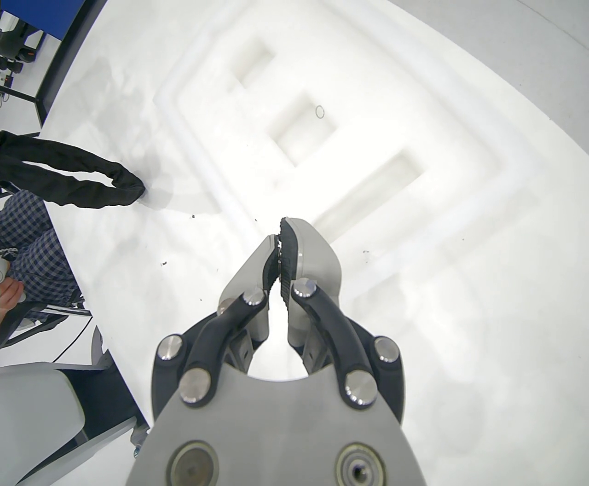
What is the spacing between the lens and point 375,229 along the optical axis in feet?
0.562

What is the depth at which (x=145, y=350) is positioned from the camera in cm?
31.9

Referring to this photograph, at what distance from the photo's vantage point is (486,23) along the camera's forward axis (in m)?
0.155

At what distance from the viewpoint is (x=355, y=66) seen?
0.566 ft

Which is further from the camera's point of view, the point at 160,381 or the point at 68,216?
the point at 68,216

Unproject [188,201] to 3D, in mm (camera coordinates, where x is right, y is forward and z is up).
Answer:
(-125, 281, 39)

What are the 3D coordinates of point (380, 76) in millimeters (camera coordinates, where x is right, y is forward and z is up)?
(75, 166, 123)

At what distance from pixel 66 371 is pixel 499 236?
35.45 inches

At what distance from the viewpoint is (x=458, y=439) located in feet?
0.565

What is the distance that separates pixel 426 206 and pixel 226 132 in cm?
19.3

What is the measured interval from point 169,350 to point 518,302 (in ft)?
0.798

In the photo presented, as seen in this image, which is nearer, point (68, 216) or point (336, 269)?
point (336, 269)

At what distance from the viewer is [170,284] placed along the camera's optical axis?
0.296m

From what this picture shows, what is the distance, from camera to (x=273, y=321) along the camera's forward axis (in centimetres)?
24.2

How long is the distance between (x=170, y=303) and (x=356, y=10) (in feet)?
1.243

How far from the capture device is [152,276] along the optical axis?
0.309 metres

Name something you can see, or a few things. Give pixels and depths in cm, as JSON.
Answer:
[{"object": "foam tray", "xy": [460, 151], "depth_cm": 14.9}]

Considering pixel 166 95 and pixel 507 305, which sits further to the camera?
pixel 166 95
